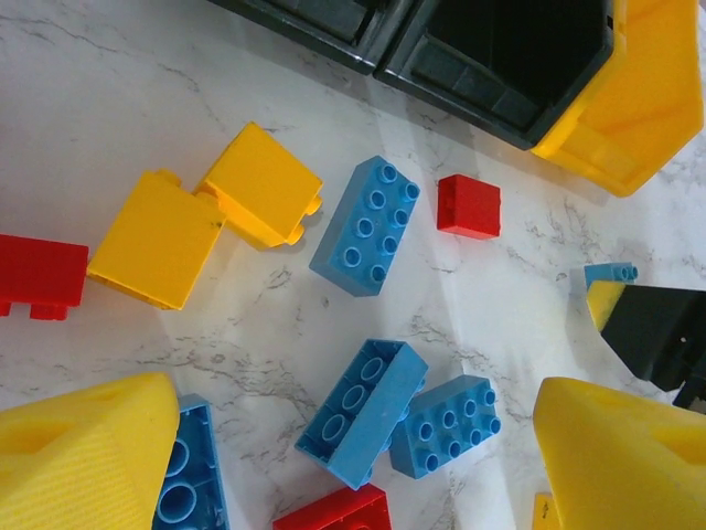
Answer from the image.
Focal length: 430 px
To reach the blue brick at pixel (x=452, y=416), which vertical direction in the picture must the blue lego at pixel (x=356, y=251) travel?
down

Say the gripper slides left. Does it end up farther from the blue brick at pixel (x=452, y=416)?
Yes.

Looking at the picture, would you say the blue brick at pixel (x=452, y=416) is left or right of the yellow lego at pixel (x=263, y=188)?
right

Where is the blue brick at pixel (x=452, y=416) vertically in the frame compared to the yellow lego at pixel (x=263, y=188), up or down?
down

